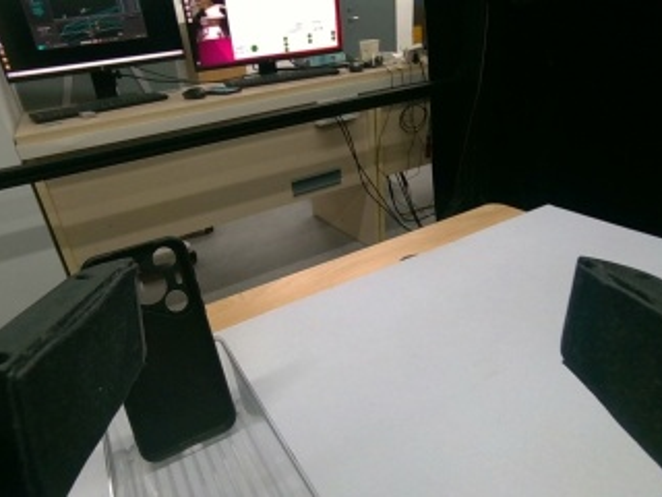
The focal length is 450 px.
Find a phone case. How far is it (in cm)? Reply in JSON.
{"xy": [178, 353], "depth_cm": 35.5}
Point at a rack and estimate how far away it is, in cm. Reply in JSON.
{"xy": [218, 466], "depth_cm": 34.2}
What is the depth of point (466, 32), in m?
1.386
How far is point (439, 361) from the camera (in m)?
0.421
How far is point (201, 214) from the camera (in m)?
1.549
